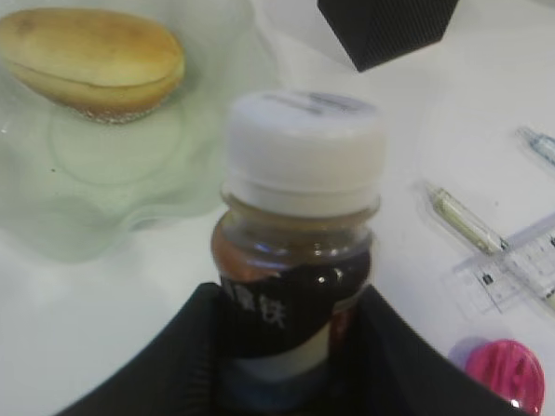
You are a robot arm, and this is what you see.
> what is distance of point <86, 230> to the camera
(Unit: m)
0.282 metres.
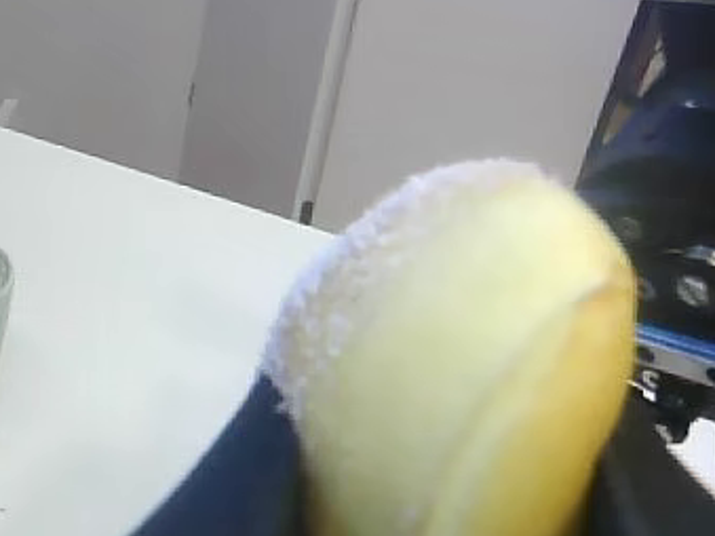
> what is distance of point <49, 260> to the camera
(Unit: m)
0.675 metres.
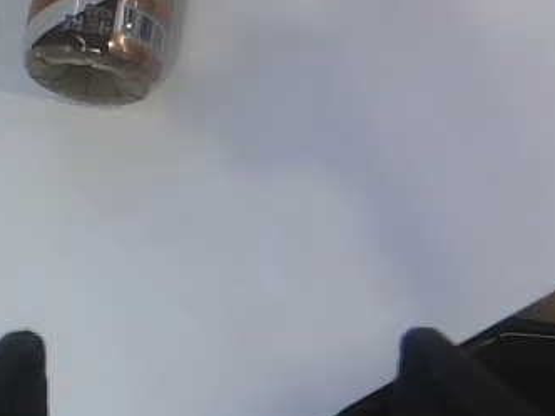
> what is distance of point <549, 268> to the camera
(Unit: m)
0.379 metres.
